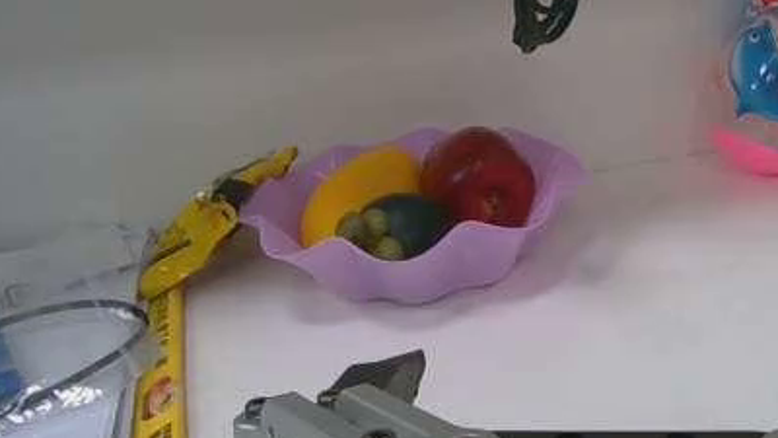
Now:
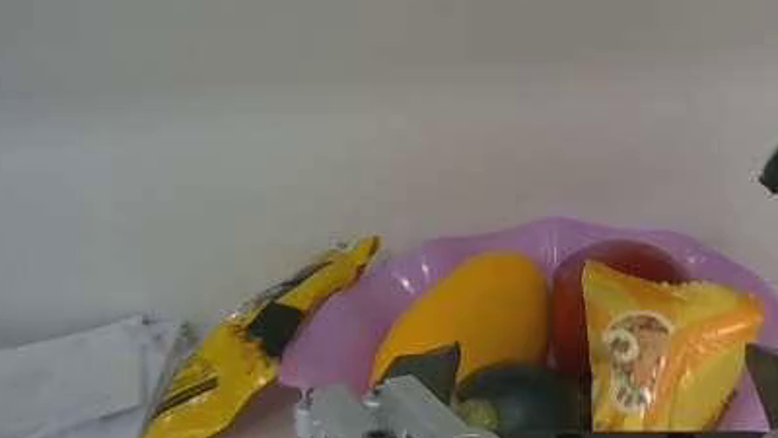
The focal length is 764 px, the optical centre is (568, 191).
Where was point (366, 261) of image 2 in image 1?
[290, 163]
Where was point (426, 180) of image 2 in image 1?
[329, 107]
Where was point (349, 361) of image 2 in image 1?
[285, 216]
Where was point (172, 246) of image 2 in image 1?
[139, 168]
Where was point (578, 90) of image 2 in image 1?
[434, 36]
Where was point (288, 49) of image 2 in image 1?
[222, 15]
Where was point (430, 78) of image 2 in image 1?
[327, 32]
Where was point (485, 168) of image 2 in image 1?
[371, 96]
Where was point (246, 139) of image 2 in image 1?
[193, 83]
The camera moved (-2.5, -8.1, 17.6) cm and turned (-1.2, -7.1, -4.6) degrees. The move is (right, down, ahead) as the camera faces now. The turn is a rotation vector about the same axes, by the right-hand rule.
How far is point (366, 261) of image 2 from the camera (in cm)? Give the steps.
In image 1: (290, 163)
Lens distortion: small
Corrected for the turn = (290, 163) rotated by (1.2, 7.1, 4.6) degrees = (396, 131)
Shift in y = 131 - 261 = -130 px
Pixels from centre = 131 - 191 = -60 px
Depth = (focal length * move down - pixels from centre * move ahead) / shift = (764 * (-8.1) - (-60) * 17.6) / (-130) = (-6188.4 - (-1056)) / (-130) = -5132.4 / (-130) = 39.5 cm
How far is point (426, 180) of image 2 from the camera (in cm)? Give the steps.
In image 1: (329, 107)
Lens distortion: small
Corrected for the turn = (329, 107) rotated by (1.2, 7.1, 4.6) degrees = (437, 79)
Shift in y = 79 - 180 = -101 px
Pixels from centre = 79 - 191 = -112 px
Depth = (focal length * move down - pixels from centre * move ahead) / shift = (764 * (-8.1) - (-112) * 17.6) / (-101) = (-6188.4 - (-1971.2)) / (-101) = -4217.2 / (-101) = 41.8 cm
